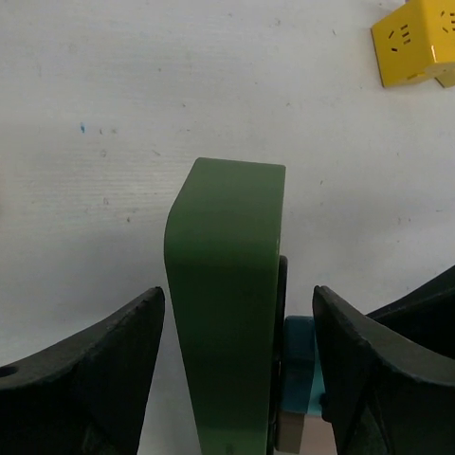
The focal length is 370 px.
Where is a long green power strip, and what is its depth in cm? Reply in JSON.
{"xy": [223, 229], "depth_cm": 9.0}
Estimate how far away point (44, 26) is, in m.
0.221
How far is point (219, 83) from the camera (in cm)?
27.5
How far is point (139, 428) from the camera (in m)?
0.118
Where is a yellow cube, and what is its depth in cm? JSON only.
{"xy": [421, 42], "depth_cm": 31.1}
